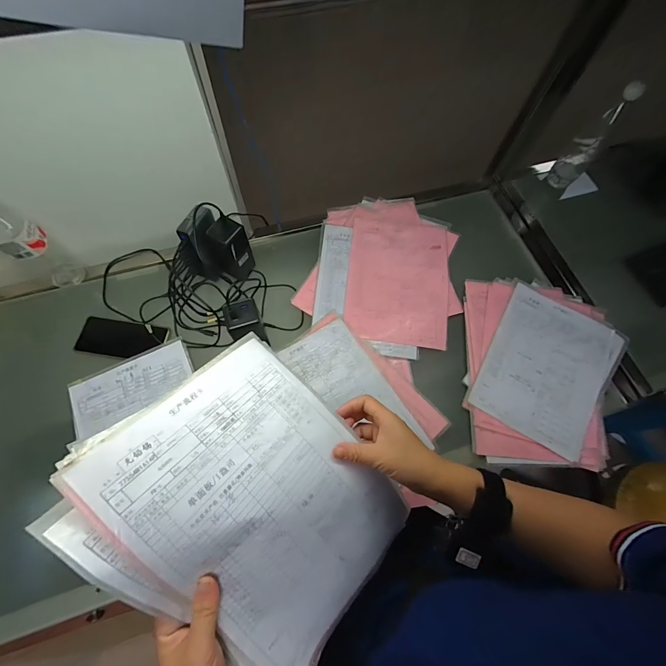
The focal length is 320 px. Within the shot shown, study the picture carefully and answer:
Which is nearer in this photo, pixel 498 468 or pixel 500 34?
pixel 498 468

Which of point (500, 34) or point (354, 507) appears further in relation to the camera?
point (500, 34)

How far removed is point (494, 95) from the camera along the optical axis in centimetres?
69.4

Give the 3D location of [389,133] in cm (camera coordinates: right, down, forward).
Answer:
(15.9, -56.0, 90.9)

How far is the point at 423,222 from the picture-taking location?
0.766m

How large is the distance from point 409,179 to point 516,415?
693 millimetres

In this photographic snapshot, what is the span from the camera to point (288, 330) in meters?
0.648

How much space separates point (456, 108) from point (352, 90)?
0.983 ft

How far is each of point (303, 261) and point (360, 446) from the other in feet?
1.559

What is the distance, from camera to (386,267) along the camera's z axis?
71.7 cm

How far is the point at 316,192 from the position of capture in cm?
106.4

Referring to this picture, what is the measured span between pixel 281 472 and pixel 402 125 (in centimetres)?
92.8

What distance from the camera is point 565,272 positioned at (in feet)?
2.391

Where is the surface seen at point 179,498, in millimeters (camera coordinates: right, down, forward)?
(-133, 143, 281)

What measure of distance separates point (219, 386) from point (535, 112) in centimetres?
78.3

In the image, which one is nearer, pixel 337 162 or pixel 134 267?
pixel 134 267

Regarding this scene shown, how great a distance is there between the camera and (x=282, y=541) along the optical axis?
31.8cm

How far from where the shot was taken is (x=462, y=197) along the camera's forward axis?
2.756 ft

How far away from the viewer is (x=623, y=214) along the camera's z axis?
3.139 ft

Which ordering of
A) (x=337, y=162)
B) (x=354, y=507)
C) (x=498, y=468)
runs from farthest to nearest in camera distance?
(x=337, y=162)
(x=498, y=468)
(x=354, y=507)

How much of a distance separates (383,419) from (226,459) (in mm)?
174

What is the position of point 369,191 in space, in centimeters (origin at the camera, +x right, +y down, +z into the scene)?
(11.4, -44.0, 101.0)

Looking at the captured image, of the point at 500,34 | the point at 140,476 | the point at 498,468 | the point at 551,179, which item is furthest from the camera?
the point at 551,179
